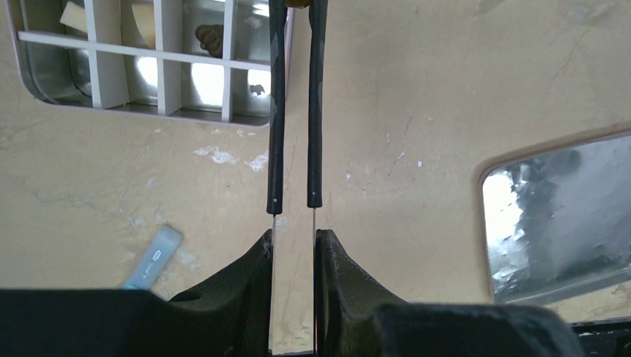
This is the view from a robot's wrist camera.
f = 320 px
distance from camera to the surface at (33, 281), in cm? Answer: 34.1cm
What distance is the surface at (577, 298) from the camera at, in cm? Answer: 39.2cm
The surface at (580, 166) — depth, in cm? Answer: 32.1cm
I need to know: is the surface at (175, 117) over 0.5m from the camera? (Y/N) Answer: N
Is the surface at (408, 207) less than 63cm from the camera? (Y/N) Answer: Y
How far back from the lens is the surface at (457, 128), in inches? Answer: 12.1in
